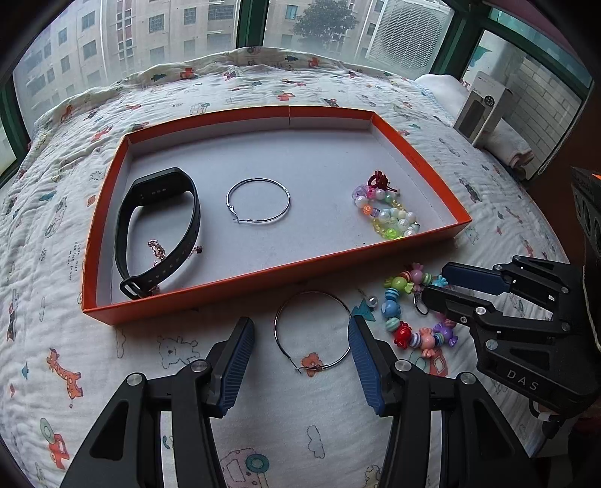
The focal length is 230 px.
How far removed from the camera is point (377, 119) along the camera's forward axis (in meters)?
0.25

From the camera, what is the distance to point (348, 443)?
0.10 metres

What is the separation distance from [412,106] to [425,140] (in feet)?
0.59

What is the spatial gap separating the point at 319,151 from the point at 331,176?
42 millimetres

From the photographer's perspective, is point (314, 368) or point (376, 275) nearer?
point (314, 368)

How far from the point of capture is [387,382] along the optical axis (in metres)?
0.07

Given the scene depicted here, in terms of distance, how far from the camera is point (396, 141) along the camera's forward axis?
23.4 cm

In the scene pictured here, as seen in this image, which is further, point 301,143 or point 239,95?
point 239,95

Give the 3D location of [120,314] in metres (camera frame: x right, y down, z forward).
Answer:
(-0.103, 0.030, 0.100)

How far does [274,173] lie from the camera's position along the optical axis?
19.5 centimetres

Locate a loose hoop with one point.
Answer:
(280, 337)

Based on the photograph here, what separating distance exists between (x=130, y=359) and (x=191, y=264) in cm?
7.7

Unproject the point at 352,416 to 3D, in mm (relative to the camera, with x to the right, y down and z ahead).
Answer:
(30, 91, 110)

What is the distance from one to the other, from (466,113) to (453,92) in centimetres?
17.4

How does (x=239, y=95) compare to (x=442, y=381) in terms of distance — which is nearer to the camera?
(x=442, y=381)

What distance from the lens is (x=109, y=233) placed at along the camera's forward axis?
0.13 meters

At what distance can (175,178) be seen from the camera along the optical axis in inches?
5.96

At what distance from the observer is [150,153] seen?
190 mm
